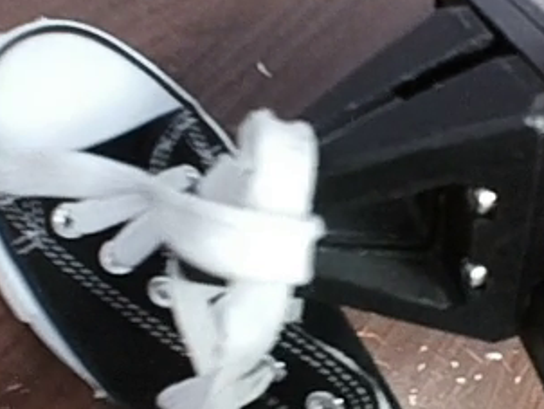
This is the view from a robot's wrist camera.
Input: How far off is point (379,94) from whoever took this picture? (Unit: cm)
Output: Around 11.7 centimetres
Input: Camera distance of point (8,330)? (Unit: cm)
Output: Around 18.0 centimetres
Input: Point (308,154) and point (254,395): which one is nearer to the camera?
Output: Point (308,154)
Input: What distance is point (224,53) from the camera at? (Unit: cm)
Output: Around 25.4 centimetres
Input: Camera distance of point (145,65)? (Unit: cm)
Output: Around 19.7 centimetres
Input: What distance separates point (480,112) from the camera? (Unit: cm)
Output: Around 9.9 centimetres
